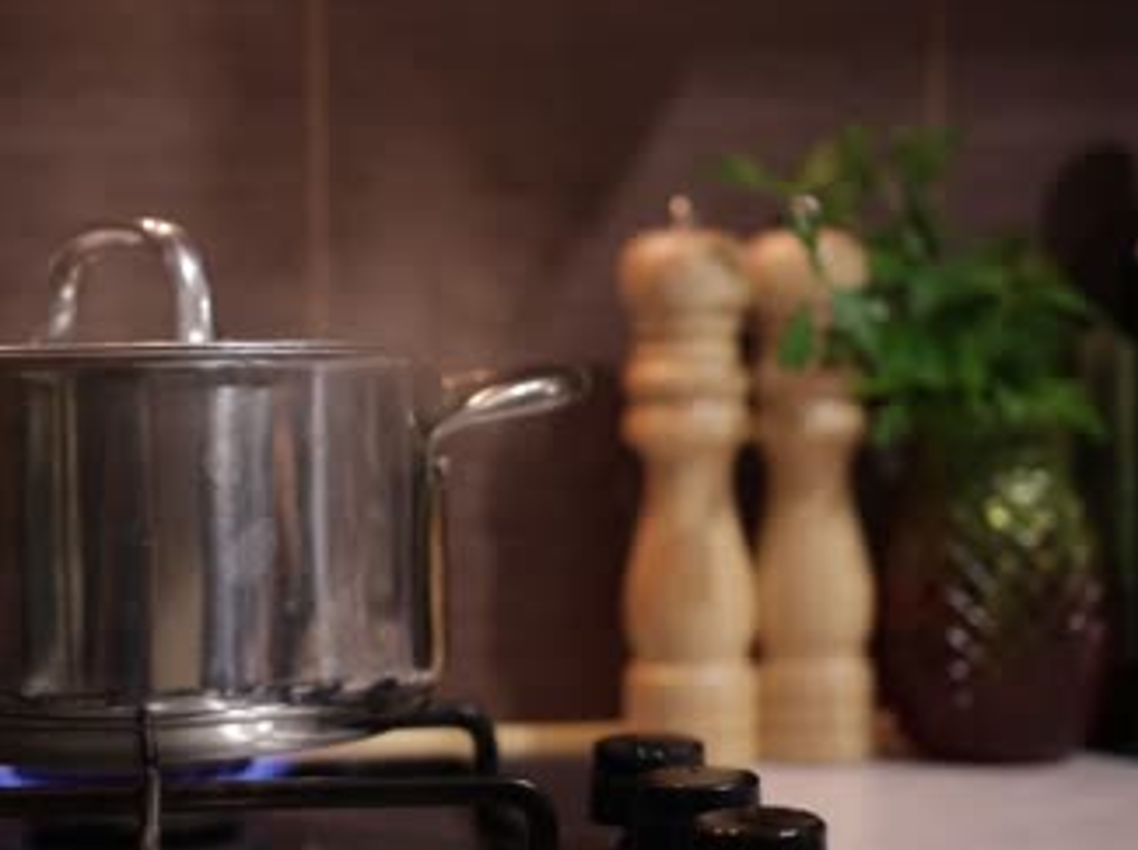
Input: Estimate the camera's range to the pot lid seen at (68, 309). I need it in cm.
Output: The depth is 110.2 centimetres.
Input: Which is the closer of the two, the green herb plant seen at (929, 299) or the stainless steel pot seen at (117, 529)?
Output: The stainless steel pot, I think.
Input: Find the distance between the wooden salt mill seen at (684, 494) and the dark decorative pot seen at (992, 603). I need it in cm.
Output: Somewhere around 13.0 centimetres.
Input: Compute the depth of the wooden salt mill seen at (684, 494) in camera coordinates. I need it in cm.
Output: The depth is 121.1 centimetres.
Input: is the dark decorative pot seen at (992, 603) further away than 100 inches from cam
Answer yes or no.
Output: No.
